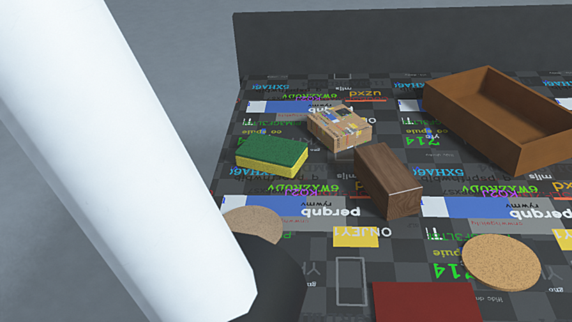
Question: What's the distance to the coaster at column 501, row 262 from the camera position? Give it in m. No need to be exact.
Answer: About 0.58 m

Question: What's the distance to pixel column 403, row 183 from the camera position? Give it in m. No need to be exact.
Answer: About 0.64 m

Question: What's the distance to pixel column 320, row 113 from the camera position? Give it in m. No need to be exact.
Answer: About 0.83 m

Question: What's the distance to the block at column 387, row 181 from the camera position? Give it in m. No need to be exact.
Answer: About 0.65 m

